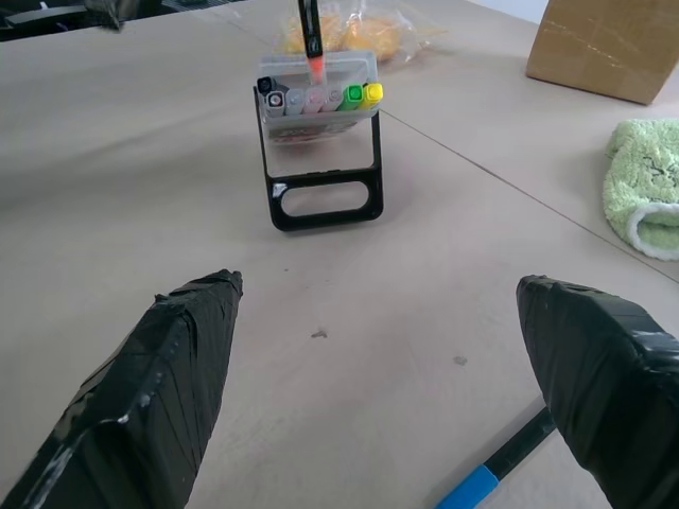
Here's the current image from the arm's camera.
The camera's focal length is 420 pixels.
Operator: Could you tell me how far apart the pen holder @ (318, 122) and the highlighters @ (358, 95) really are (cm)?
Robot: 2.8
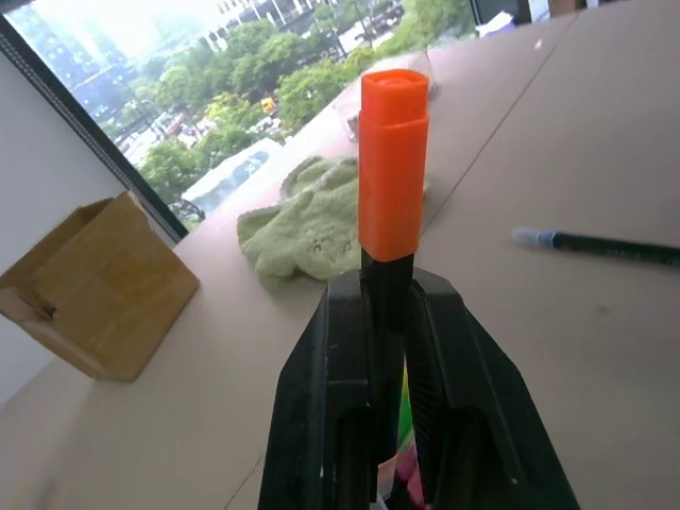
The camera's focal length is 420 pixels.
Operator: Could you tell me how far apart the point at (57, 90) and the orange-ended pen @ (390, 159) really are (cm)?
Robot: 96.5
